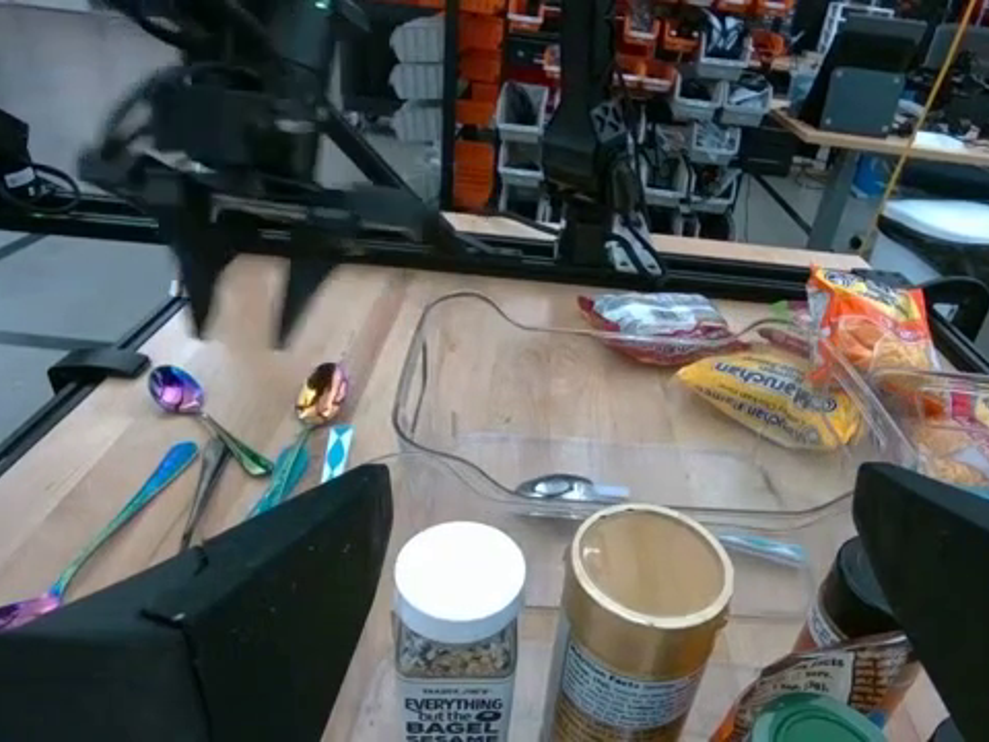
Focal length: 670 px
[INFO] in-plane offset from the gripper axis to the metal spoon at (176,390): left 27.6 cm / down 11.6 cm
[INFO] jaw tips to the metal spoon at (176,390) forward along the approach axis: 32.7 cm
